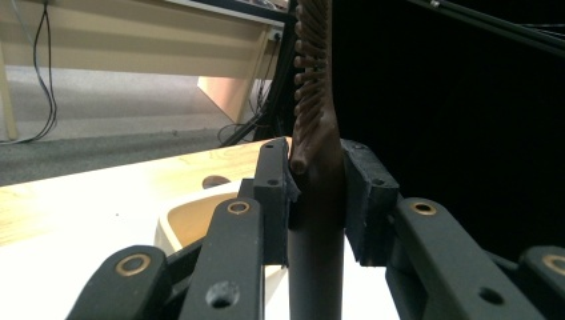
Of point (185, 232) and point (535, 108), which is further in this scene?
point (535, 108)

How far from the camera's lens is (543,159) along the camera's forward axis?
0.836 meters

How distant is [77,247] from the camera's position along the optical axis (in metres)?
0.275

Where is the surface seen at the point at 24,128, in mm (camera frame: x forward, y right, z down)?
(1342, -1204, -144)

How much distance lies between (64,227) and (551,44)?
1.168 m

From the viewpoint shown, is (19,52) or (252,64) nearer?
(19,52)

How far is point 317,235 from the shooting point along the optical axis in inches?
3.46

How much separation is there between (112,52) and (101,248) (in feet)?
4.390

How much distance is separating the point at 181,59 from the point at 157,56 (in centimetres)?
13.1

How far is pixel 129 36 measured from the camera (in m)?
1.331

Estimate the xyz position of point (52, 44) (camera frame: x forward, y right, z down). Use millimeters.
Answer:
(1168, -934, -469)

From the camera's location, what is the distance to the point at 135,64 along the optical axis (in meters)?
1.419

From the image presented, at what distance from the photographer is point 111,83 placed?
1.981m

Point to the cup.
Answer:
(193, 220)

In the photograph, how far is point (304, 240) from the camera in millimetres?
89

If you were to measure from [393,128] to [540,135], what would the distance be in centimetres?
44.2

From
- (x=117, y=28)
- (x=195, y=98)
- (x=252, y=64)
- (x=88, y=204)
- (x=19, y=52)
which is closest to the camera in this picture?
(x=88, y=204)

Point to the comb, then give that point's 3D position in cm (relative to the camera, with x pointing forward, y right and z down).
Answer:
[317,166], at (8.6, 1.1, 0.2)

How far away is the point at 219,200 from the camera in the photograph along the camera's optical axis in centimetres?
24.9
